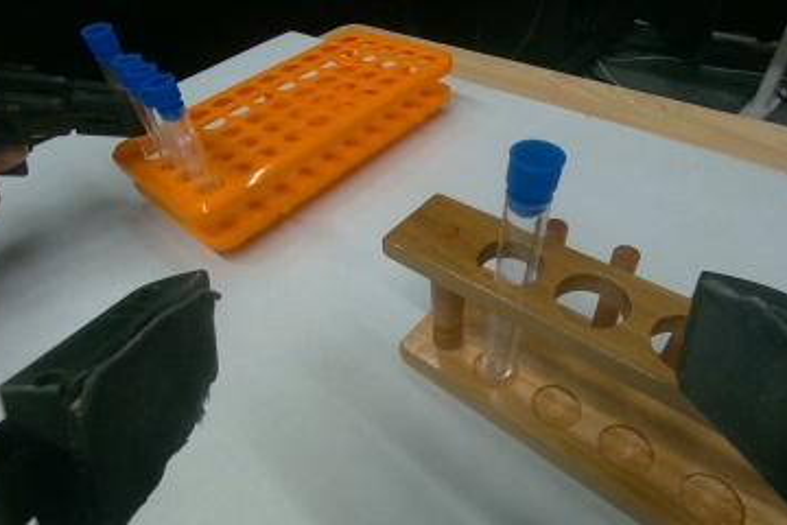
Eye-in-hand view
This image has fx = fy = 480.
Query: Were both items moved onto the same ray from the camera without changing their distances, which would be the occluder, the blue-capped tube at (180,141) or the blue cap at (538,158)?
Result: the blue cap
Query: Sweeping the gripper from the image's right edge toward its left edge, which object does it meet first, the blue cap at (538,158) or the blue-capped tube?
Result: the blue cap
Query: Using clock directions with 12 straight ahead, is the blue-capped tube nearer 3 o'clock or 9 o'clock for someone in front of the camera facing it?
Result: 3 o'clock
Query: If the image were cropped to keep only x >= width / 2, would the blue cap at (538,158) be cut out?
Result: no
